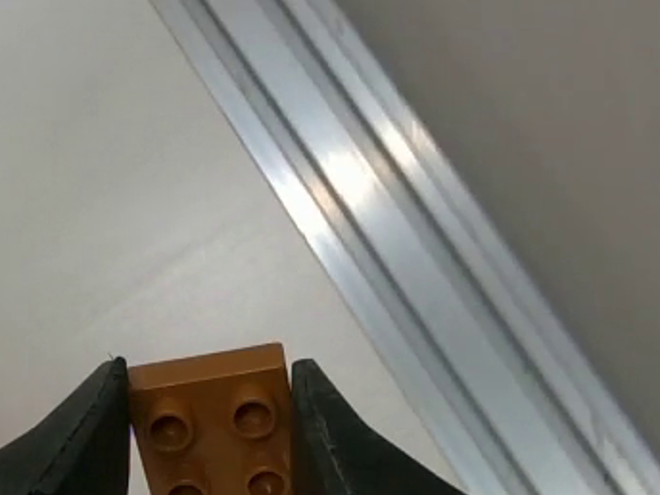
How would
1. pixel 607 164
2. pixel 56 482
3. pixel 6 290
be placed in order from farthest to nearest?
pixel 6 290 → pixel 607 164 → pixel 56 482

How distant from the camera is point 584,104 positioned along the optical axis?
0.261 meters

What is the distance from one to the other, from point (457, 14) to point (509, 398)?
0.156 metres

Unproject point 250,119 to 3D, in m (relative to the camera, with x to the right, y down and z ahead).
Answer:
(-0.035, -0.056, 0.333)

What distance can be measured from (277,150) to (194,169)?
0.038 m

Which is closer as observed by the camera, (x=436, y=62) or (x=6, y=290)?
(x=6, y=290)

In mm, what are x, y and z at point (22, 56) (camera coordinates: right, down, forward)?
(-135, -84, 322)

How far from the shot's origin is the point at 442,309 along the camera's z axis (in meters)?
0.331

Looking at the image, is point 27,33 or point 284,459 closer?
point 284,459

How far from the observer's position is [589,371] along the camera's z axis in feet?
1.083

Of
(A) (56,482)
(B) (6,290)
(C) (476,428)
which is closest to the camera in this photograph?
(A) (56,482)

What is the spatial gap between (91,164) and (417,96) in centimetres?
14.6

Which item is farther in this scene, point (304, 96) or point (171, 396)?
point (304, 96)

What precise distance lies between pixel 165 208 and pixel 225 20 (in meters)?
0.094

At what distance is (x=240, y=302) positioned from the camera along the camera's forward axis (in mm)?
308

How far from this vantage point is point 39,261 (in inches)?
11.99

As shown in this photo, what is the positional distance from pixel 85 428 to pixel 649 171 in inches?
8.09

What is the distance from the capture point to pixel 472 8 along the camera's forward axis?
0.285 metres

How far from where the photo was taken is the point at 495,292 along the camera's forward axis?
33.5cm

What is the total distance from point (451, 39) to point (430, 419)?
151 mm

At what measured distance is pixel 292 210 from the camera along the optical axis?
1.055 ft

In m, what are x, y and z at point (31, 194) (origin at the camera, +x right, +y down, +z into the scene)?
(-0.126, -0.023, 0.310)

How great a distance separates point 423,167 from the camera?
13.48 inches
